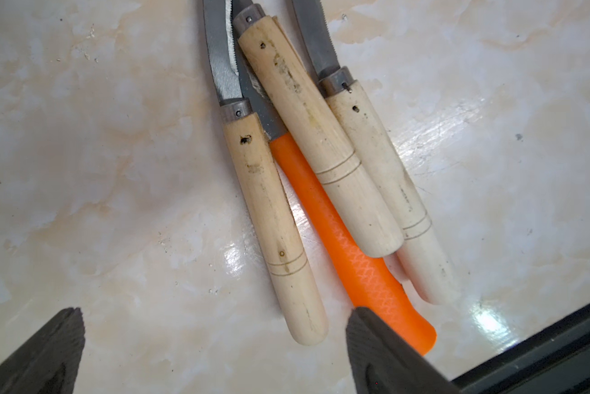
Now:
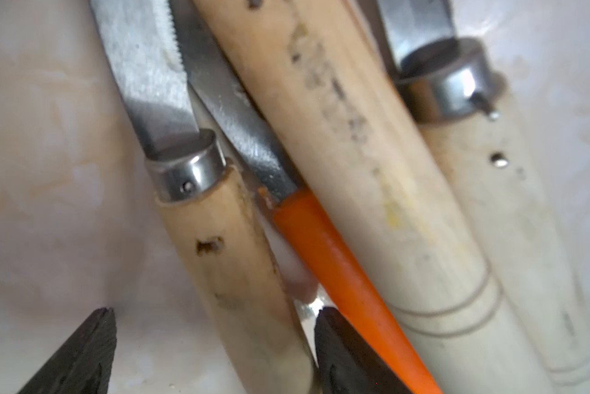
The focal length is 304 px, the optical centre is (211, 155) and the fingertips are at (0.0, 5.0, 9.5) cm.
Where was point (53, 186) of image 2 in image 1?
[169, 126]
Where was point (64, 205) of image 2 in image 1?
[172, 137]
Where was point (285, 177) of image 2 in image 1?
[275, 124]
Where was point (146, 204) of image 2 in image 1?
[212, 137]
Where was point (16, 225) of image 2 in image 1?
[147, 146]
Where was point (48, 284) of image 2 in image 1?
[153, 183]
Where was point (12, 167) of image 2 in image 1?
[153, 116]
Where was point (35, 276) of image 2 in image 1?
[148, 178]
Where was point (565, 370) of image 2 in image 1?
[411, 226]
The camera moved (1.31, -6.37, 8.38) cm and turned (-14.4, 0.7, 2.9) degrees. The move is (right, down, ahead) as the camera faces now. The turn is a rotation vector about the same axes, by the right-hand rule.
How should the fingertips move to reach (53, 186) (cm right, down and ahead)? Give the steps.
In image 1: (169, 126)
Lens distortion: small
Corrected for the turn = (169, 126) rotated by (14.4, -0.7, -2.9) degrees = (159, 48)
Parallax in y = 48 - 186 = -138 px
Pixels from centre = 48 - 155 = -107 px
Depth = (focal length * move down - pixels from centre * move ahead) / parallax = (304 * (-6.37) - (-107) * 8.38) / (-138) = (-1936.48 - (-896.66)) / (-138) = -1039.82 / (-138) = 7.5 cm
Right of the camera = (x - centre x) * depth / focal length = (53 - 211) * 7.5 / 304 = -3.9 cm
Down from the camera = (y - centre y) * depth / focal length = (186 - 155) * 7.5 / 304 = 0.8 cm
Offset = (right, down, depth) - fingertips = (-3.9, 0.8, 7.5) - (0.0, 5.0, 9.5) = (-3.9, -4.2, -2.0) cm
Is that point where the fingertips would close? no
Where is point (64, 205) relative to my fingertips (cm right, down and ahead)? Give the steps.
In image 1: (172, 137)
Lens distortion: small
Corrected for the turn = (172, 137) rotated by (14.4, -0.7, -2.9) degrees = (163, 60)
Parallax in y = 60 - 205 = -145 px
Pixels from centre = 60 - 155 = -95 px
Depth = (focal length * move down - pixels from centre * move ahead) / parallax = (304 * (-6.37) - (-95) * 8.38) / (-145) = (-1936.48 - (-796.1)) / (-145) = -1140.38 / (-145) = 7.9 cm
Right of the camera = (x - centre x) * depth / focal length = (64 - 211) * 7.9 / 304 = -3.8 cm
Down from the camera = (y - centre y) * depth / focal length = (205 - 155) * 7.9 / 304 = 1.3 cm
Offset = (right, down, depth) - fingertips = (-3.8, 1.3, 7.9) - (0.0, 5.0, 9.5) = (-3.8, -3.7, -1.6) cm
Is that point where the fingertips would close? no
